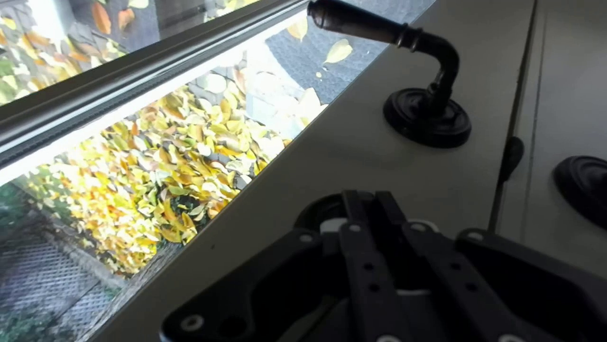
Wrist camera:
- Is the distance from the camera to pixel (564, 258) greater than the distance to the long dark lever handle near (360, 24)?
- no
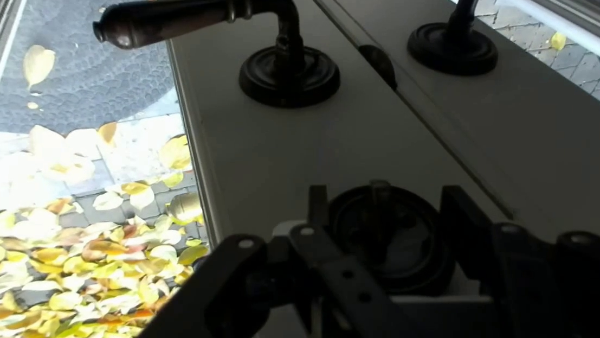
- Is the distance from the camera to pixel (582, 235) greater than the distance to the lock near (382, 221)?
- no
